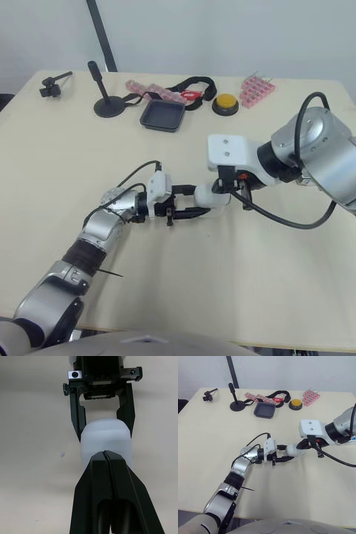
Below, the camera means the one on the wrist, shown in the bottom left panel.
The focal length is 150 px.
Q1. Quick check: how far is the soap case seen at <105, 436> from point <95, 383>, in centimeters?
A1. 6.8 cm

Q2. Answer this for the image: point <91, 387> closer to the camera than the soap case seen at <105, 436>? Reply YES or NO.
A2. NO

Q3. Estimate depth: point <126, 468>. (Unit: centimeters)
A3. 6.8 cm

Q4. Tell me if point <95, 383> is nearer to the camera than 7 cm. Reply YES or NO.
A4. NO

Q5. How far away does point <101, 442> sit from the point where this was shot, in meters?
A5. 0.113 m

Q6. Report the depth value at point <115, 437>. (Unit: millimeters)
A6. 114 mm

